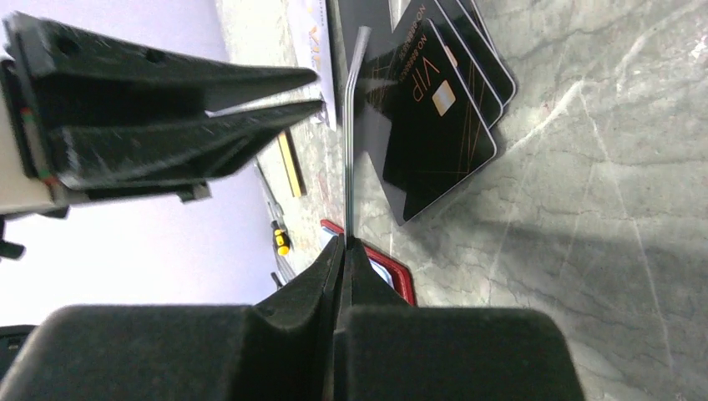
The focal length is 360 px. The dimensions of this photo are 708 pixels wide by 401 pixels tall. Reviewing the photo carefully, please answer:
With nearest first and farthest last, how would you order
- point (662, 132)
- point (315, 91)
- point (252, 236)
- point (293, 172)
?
point (662, 132)
point (315, 91)
point (293, 172)
point (252, 236)

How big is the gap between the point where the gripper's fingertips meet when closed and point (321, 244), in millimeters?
245

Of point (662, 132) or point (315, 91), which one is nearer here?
point (662, 132)

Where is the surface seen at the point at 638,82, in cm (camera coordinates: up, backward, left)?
(2.4, -7.3, -5.7)

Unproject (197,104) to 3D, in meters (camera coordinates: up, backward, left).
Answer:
(0.048, -0.184, 0.083)

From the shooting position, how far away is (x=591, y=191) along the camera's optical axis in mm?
89

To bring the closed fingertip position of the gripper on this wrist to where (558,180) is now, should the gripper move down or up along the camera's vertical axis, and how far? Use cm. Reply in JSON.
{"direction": "up", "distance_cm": 2.4}

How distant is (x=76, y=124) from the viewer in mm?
150

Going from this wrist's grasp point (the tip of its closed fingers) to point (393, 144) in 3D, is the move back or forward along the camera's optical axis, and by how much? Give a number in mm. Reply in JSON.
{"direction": "forward", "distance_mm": 26}

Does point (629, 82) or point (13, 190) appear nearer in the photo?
point (629, 82)

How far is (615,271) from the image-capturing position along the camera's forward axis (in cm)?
8.8

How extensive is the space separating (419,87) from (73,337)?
13.3cm

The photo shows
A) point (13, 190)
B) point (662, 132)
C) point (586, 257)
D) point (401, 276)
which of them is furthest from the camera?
point (401, 276)

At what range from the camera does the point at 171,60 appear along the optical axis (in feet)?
0.554

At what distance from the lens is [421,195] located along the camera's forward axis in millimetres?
164

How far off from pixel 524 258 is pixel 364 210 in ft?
0.439

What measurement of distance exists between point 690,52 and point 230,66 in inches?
6.96

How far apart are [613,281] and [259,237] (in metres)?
0.830

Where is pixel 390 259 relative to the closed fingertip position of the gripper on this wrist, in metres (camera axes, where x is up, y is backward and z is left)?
(-0.017, -0.066, -0.023)

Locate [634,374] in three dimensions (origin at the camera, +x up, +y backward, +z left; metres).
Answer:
(-0.045, -0.091, -0.070)

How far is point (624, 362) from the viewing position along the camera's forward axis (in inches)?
3.65

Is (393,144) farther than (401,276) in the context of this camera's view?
No

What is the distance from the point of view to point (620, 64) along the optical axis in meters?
0.075

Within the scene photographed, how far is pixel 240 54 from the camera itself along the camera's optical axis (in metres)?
0.563

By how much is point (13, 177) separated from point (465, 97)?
171mm

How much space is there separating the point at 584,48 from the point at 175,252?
33.73 inches

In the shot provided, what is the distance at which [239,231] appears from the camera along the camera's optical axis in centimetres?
83.7
